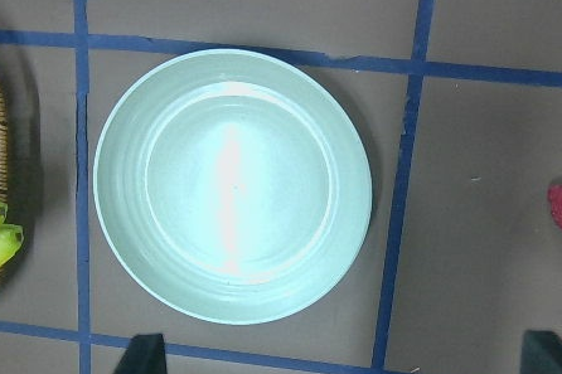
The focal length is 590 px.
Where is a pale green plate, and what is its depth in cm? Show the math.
Position in the image: (232, 175)
Endpoints: (106, 123), (358, 249)
Size in the image = sqrt((358 - 106)^2 + (249 - 123)^2) = 282 px
True size ≈ 19.7 cm
Distance from the camera = focal length * true size / size in the image = 590 * 19.7 / 282 = 41.2 cm
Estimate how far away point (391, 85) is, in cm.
40.6
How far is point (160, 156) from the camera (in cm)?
42.7
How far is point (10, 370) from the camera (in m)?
0.499
